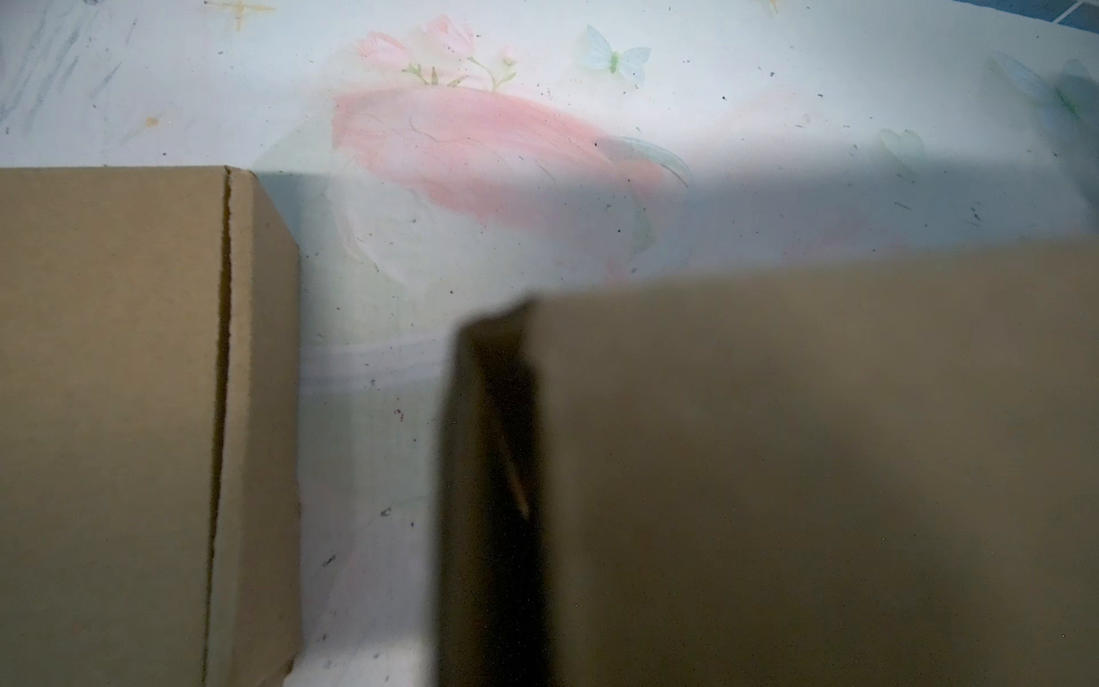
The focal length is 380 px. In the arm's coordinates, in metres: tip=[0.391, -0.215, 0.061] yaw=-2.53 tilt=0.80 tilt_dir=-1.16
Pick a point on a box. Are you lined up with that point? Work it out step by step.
Box: pixel (150, 261)
Where the gripper would land if it went straight down: (502, 569)
Gap right in the picture ≈ -0.108 m
Gap up in the picture ≈ 0.084 m
Picture right, in the arm's axes = (cos(yaw), sin(yaw)) = (cos(-2.53), sin(-2.53)) = (-0.819, -0.574)
Picture up, in the arm's axes = (-sin(yaw), cos(yaw)) = (0.574, -0.819)
Move = gap right × picture right + gap up × picture up = -0.108 × (-0.819, -0.574) + 0.084 × (0.574, -0.819) = (0.137, -0.007) m
Goal = tip + move = (0.391, -0.215) + (0.137, -0.007) = (0.528, -0.222) m
Distance to move = √(0.137² + (-0.007)²) = 0.137 m
Lined up (within 0.02 m)? 0.137 ≥ 0.02, so no
